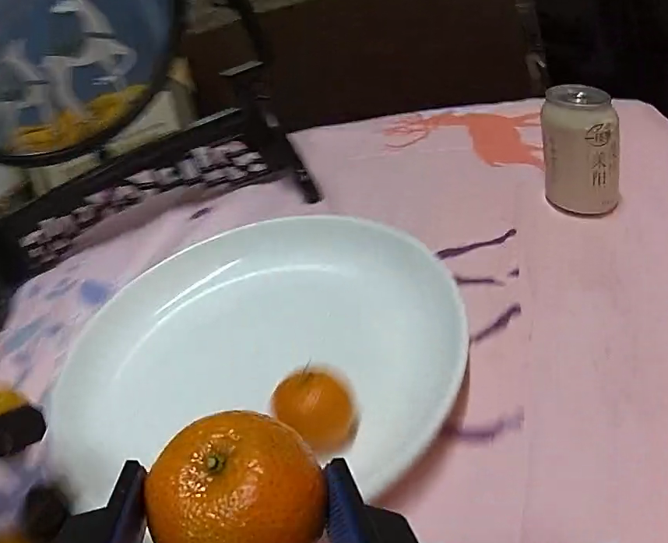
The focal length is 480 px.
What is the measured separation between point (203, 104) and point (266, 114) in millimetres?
806

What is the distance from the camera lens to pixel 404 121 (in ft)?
1.871

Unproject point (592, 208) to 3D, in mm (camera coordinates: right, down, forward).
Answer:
(206, -57, 340)

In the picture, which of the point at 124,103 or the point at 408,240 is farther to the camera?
the point at 124,103

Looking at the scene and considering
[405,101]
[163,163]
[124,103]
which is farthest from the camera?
[405,101]

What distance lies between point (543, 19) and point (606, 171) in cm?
74.4

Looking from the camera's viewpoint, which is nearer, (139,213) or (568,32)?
(139,213)

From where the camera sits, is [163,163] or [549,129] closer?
[549,129]

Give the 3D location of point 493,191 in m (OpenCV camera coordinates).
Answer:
(0.141, -0.073, 0.401)

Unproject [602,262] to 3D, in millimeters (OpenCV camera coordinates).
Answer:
(190, -14, 299)

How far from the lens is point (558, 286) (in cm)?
29.1

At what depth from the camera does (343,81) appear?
108.9 cm

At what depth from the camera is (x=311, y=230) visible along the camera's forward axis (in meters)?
0.359

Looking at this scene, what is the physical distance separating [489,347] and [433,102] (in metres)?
0.938

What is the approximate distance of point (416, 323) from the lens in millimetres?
280

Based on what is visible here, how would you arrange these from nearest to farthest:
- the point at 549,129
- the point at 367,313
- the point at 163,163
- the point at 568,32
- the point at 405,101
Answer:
the point at 367,313 < the point at 549,129 < the point at 163,163 < the point at 568,32 < the point at 405,101

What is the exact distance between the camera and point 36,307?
0.444 meters

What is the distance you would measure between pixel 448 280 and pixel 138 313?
223 millimetres

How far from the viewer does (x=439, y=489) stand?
0.204 meters

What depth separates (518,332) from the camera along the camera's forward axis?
269 millimetres

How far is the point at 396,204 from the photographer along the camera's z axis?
0.418m

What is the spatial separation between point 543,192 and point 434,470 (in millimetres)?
274

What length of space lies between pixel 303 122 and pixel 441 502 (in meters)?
1.082
